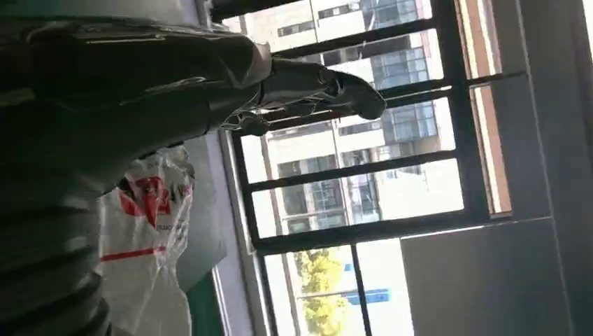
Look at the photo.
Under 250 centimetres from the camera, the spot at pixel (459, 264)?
yes

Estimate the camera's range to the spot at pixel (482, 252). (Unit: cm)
167.0

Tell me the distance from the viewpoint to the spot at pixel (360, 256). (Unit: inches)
72.0

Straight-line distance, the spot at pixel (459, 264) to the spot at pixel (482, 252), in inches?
5.6

